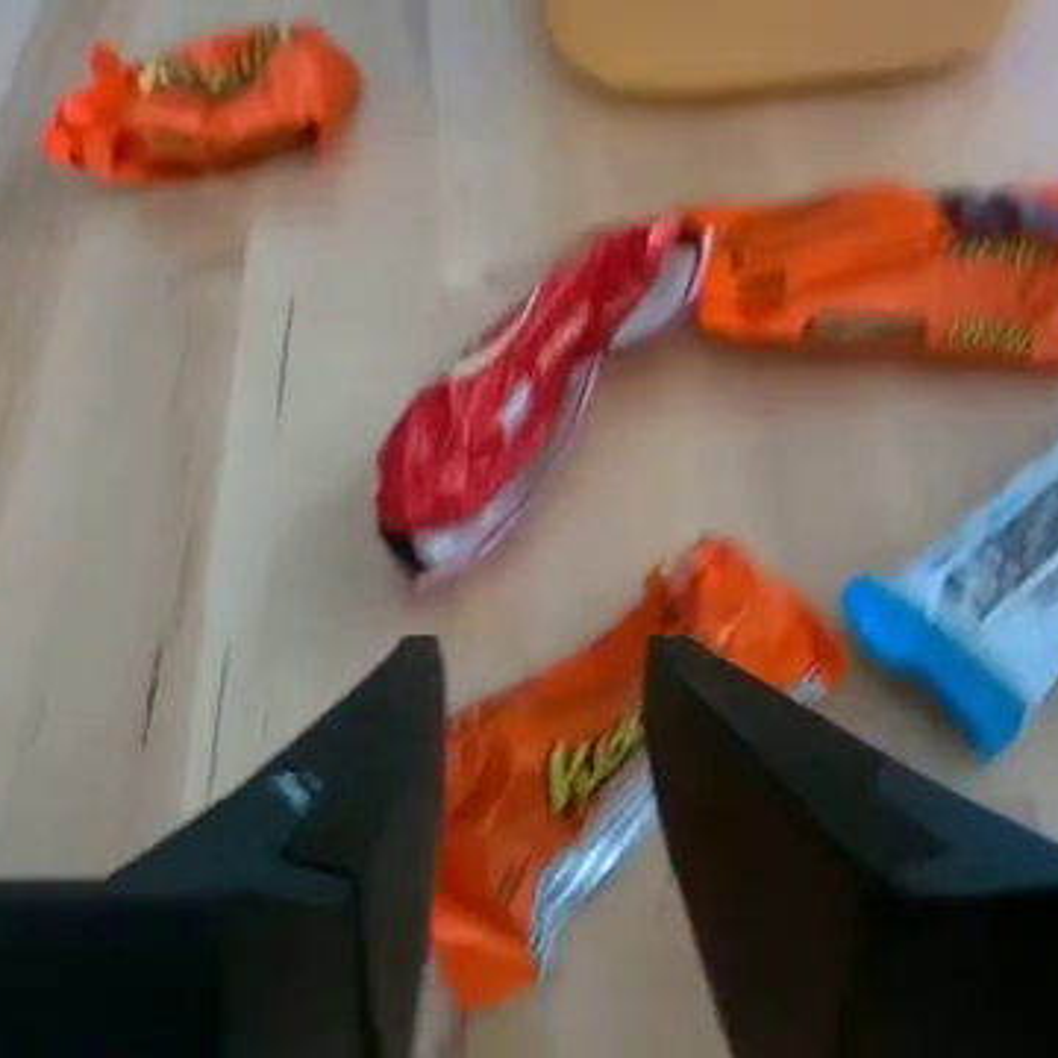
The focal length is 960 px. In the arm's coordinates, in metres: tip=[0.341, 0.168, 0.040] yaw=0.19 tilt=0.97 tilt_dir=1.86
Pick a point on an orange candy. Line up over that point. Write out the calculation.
Orange candy: pixel (568, 771)
Going straight down, the gripper lands at: (582, 778)
Offset right in the image ~ -0.002 m
Offset up in the image ~ 0.001 m
Image right, in the arm's axes = (cos(yaw), sin(yaw)) = (cos(0.19), sin(0.19)) = (0.982, 0.189)
Image up, in the arm's axes = (-sin(yaw), cos(yaw)) = (-0.189, 0.982)
Move = offset right * image right + offset up * image up = -0.002 * (0.982, 0.189) + 0.001 * (-0.189, 0.982) = (-0.002, 0.001) m
Goal = tip + move = (0.341, 0.168) + (-0.002, 0.001) = (0.339, 0.169) m
Length of the move = sqrt((-0.002)**2 + 0.001**2) = 0.002 m
Already lined up (within 0.02 m)? 0.002 < 0.02, so yes
